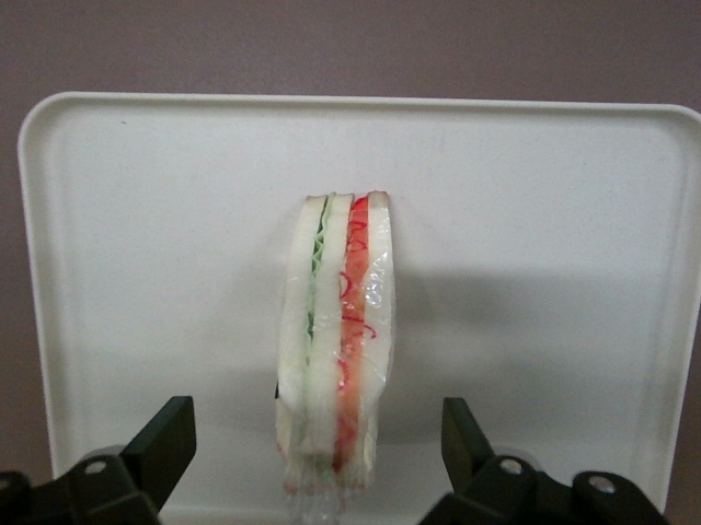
Input: What's the approach-axis offset to the sandwich @ column 337, row 362 from the fingertips?
Output: 7 mm
Input: The sandwich @ column 337, row 362, left or right of the fingertips, and how much?
Output: 6 mm to the right
Input: Looking through the gripper camera, what's the vertical distance between the gripper's aim line and the sandwich @ column 337, row 362?
Output: 14 mm up
